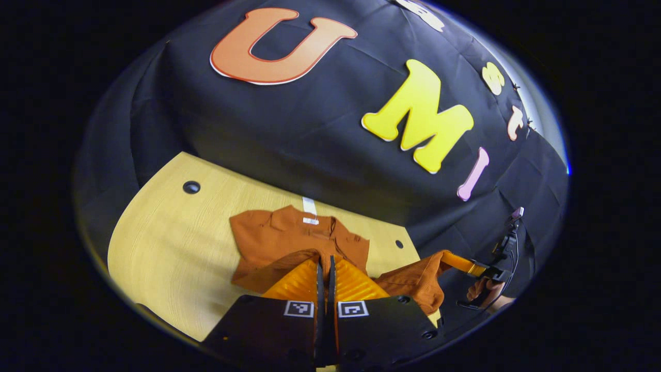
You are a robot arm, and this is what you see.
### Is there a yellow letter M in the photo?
Yes, there is a yellow letter M on the dark backdrop.

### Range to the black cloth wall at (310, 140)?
38.3 centimetres.

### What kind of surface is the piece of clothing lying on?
It is lying on a light wood-coloured table.

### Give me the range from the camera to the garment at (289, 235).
41.6 centimetres.

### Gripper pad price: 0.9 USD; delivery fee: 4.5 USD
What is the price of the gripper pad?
The gripper pad costs 0.9 USD.

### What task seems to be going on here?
Handling or folding a garment

